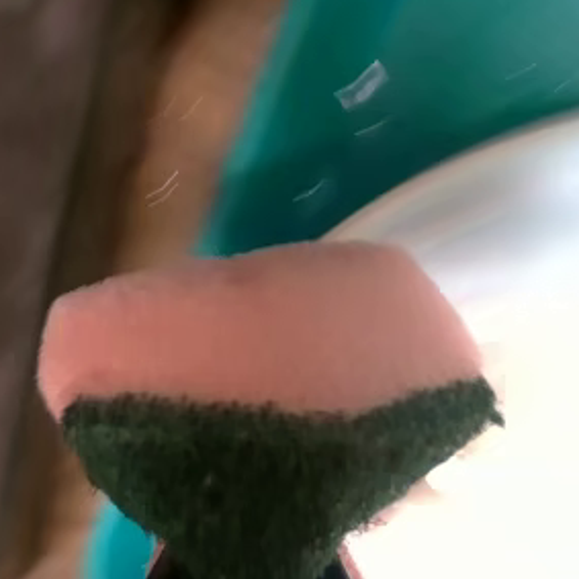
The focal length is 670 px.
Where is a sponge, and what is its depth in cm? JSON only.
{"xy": [264, 385], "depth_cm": 6.6}
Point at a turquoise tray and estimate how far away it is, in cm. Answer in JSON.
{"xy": [459, 33], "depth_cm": 10.8}
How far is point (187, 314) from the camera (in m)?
0.07
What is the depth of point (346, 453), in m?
0.06
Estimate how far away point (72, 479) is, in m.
0.17
